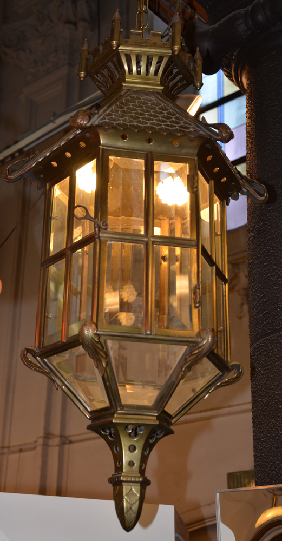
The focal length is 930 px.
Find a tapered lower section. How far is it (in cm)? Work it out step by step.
Pixel: (131, 460)
Endpoints: (126, 530), (132, 416)
Apparent size = sqrt((132 - 126)^2 + (530 - 416)^2) = 114 px
Actual size: about 19.6 cm
Distance from the camera = focal length * actual size / apparent size = 930 * 19.6 / 114 = 159.9 cm
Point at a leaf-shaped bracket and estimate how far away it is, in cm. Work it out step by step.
Pixel: (93, 345)
Endpoints: (84, 323), (104, 373)
Apparent size = sqrt((104 - 84)^2 + (373 - 323)^2) = 54 px
Actual size: about 8.8 cm
Distance from the camera = focal length * actual size / apparent size = 930 * 8.8 / 54 = 151.6 cm
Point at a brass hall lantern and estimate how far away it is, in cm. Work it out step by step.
Pixel: (136, 253)
Endpoints: (128, 530), (139, 30)
Apparent size = sqrt((139 - 128)^2 + (530 - 30)^2) = 500 px
Actual size: about 88.7 cm
Distance from the camera = focal length * actual size / apparent size = 930 * 88.7 / 500 = 165.0 cm
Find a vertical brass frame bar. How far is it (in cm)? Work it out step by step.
Pixel: (149, 243)
Endpoints: (149, 152), (149, 332)
Apparent size = 332 - 152 = 180 px
Actual size: about 31.1 cm
Distance from the camera = focal length * actual size / apparent size = 930 * 31.1 / 180 = 160.7 cm
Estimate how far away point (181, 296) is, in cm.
157.8
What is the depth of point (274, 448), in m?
1.827
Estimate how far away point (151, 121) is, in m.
1.681
